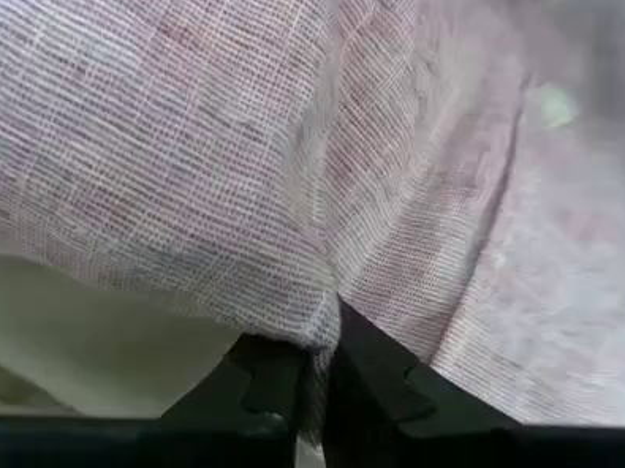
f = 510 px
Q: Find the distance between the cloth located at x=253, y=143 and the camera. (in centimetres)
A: 8.3 cm or so.
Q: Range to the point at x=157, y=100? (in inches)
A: Estimated at 3.0 in.
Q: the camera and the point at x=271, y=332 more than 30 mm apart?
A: Yes
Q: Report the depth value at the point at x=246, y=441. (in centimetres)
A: Roughly 3.5 cm.
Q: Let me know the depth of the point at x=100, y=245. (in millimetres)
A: Looks like 79 mm.
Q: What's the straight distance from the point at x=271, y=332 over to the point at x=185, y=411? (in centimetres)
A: My estimate is 2.5 cm.
